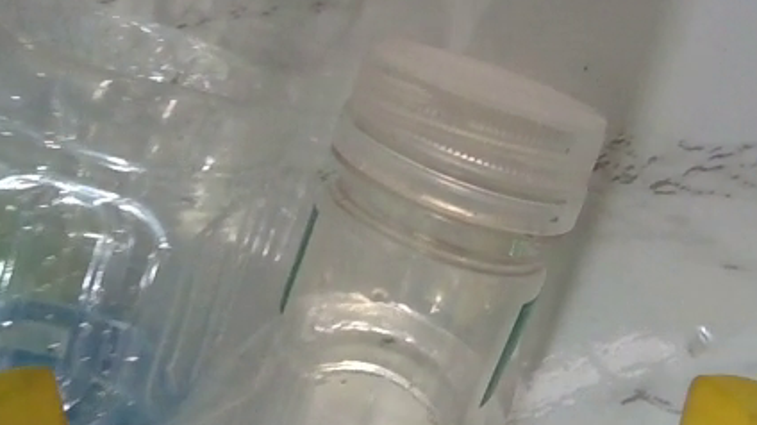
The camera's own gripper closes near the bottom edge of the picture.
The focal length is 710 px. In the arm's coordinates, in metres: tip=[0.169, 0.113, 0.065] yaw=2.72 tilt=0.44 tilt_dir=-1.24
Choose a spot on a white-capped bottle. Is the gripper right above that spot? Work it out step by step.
White-capped bottle: at (461, 224)
Spot straight below the gripper: (451, 294)
Offset right in the image ≈ 0.001 m
Offset up in the image ≈ 0.014 m
Image right, in the arm's axes = (cos(yaw), sin(yaw)) = (cos(2.72), sin(2.72)) = (-0.912, 0.409)
Image up, in the arm's axes = (-sin(yaw), cos(yaw)) = (-0.409, -0.912)
Move = offset right × image right + offset up × image up = 0.001 × (-0.912, 0.409) + 0.014 × (-0.409, -0.912) = (-0.007, -0.012) m
New position = tip + move = (0.169, 0.113) + (-0.007, -0.012) = (0.162, 0.101) m
Distance to move = √((-0.007)² + (-0.012)²) = 0.014 m
Lined up (within 0.02 m)? 0.014 < 0.02, so yes
